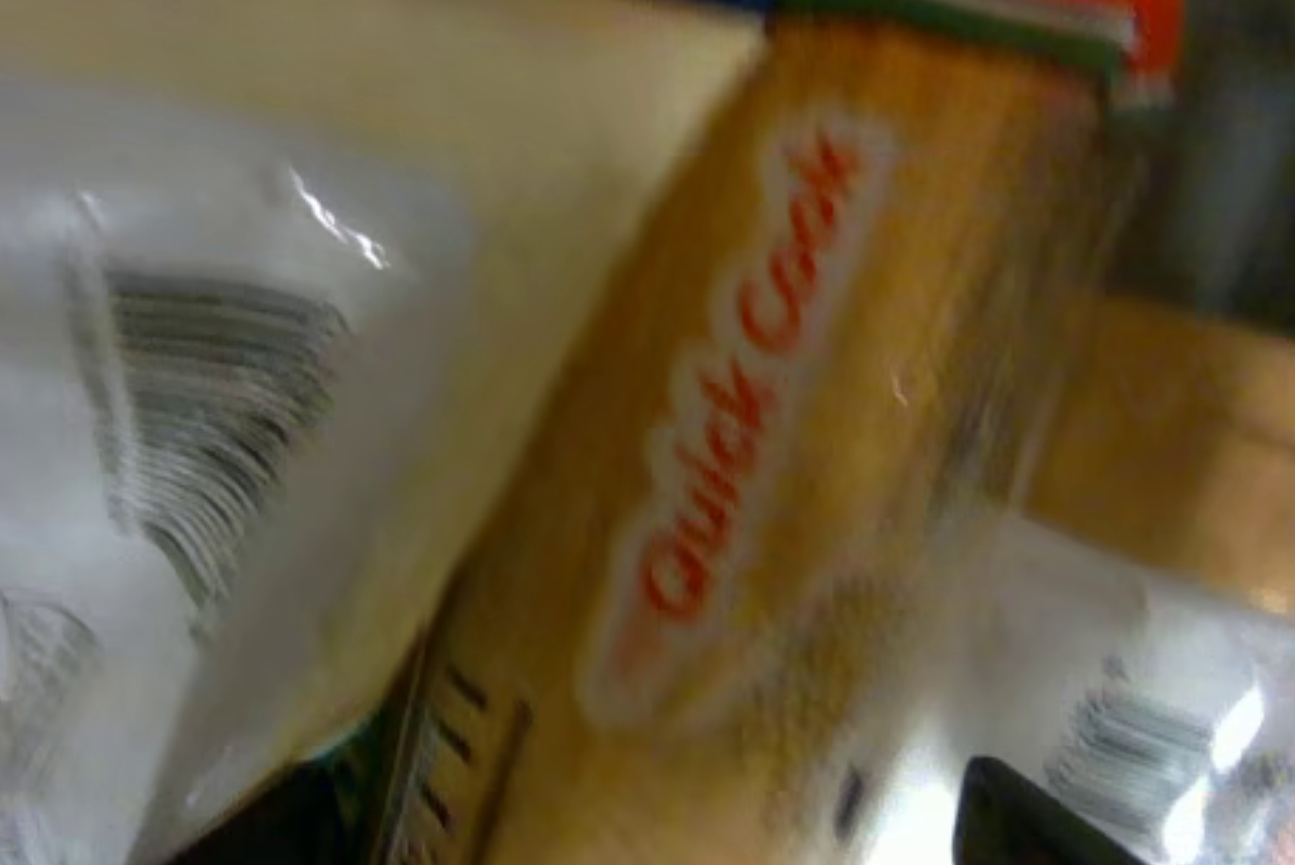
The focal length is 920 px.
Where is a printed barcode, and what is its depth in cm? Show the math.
Pixel: (1134, 755)
Opposite edges: (1069, 731), (1184, 791)
Apparent size = sqrt((1184 - 1069)^2 + (791 - 731)^2) = 130 px
Physical size ≈ 1.4 cm
Depth = focal length * physical size / apparent size = 920 * 1.4 / 130 = 9.9 cm
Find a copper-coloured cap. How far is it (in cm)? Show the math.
Pixel: (1248, 455)
Opposite edges: (1202, 582), (1285, 341)
Apparent size = sqrt((1285 - 1202)^2 + (582 - 341)^2) = 255 px
Physical size ≈ 2.6 cm
Depth = focal length * physical size / apparent size = 920 * 2.6 / 255 = 9.4 cm
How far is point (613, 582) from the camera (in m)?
0.08
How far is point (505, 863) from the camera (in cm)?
8.6
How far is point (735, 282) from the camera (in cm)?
7.9
